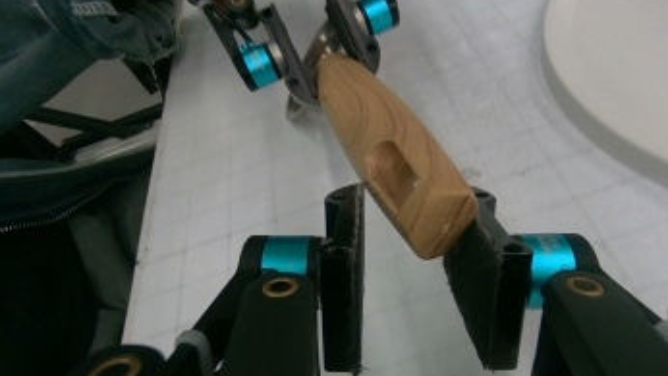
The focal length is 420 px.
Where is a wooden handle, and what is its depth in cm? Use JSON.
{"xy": [410, 174], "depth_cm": 9.0}
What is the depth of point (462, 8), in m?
0.25
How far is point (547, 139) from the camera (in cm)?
17.5
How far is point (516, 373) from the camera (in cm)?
12.8
